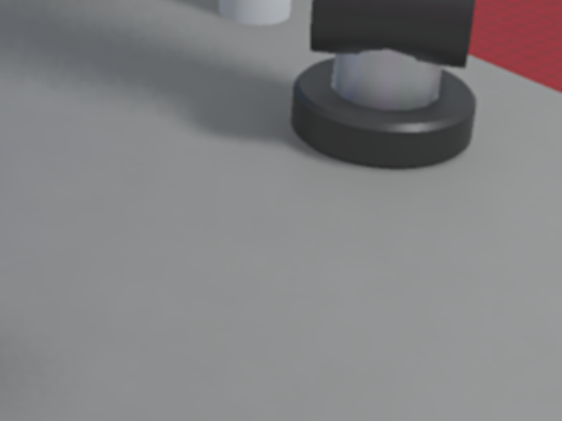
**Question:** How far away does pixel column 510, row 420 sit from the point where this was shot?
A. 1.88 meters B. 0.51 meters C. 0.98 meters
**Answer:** C

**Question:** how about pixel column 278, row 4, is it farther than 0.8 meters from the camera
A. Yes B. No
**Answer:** A

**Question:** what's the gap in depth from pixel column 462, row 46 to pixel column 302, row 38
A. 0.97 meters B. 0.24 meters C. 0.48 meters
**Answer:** B

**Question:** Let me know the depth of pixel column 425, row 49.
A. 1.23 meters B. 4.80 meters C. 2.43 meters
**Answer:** A

